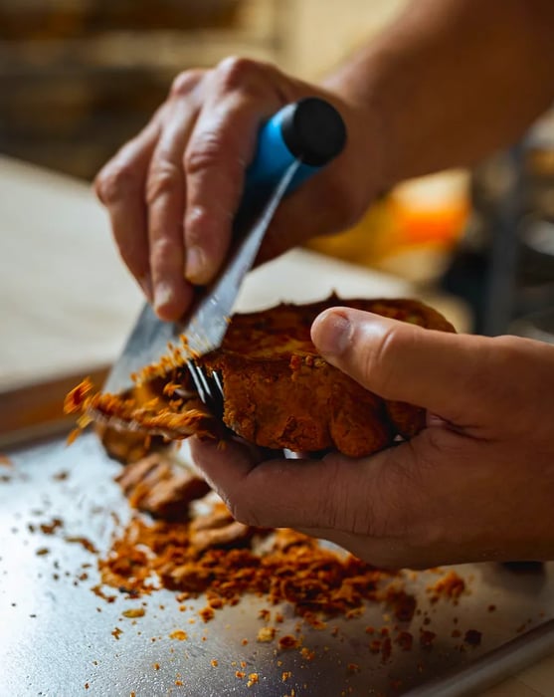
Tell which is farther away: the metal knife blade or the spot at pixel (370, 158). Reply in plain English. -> I'd go with the spot at pixel (370, 158).
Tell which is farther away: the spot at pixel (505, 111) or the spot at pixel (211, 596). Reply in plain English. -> I'd go with the spot at pixel (505, 111).
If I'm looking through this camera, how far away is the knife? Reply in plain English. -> I'd say 55.6 centimeters.
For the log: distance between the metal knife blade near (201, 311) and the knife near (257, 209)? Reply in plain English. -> Close to 5.3 centimeters.
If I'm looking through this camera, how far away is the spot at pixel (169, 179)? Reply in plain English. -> Maybe 56.2 centimeters.
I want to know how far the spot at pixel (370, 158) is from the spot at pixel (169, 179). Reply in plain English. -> Somewhere around 11.0 centimeters.
